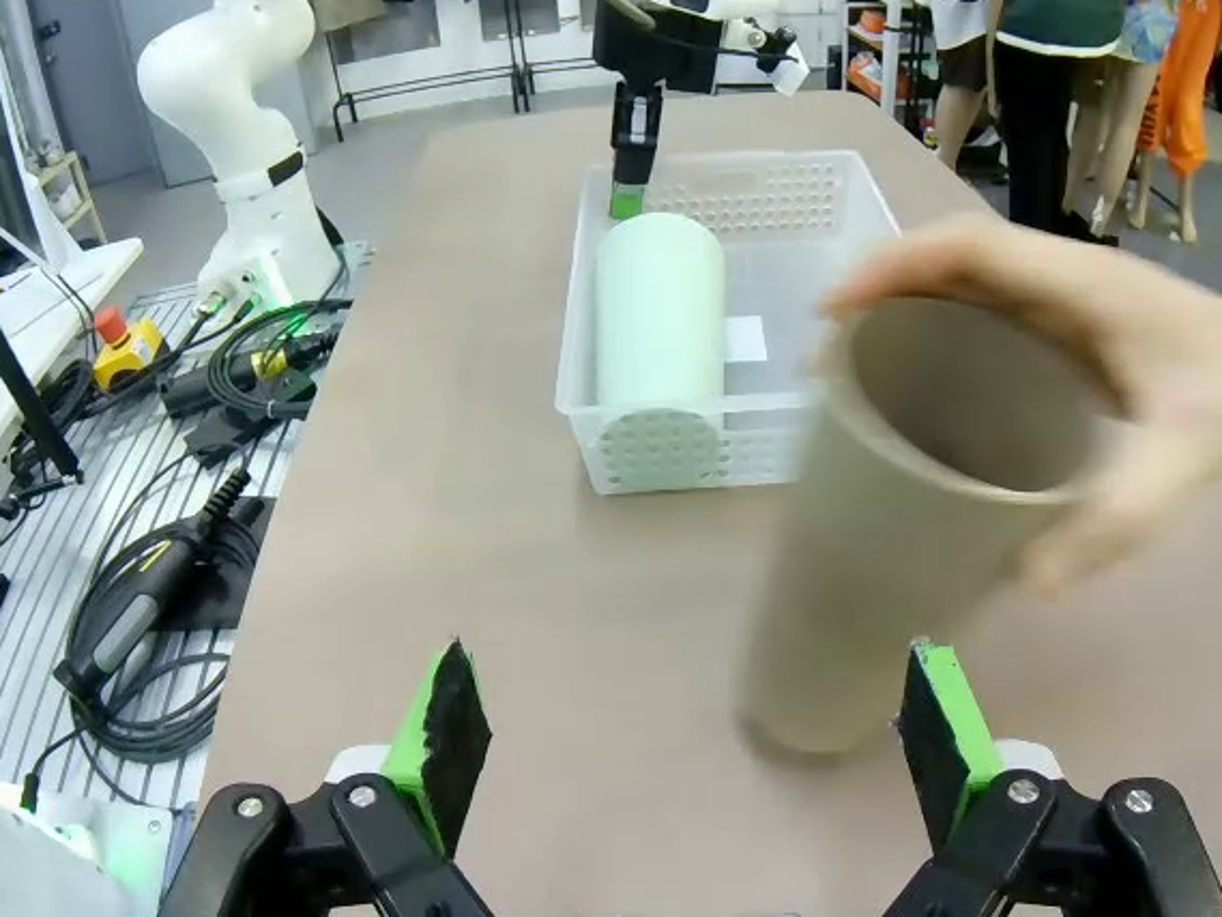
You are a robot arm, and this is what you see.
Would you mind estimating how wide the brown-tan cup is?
Roughly 65mm.
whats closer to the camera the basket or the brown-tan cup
The brown-tan cup, I think.
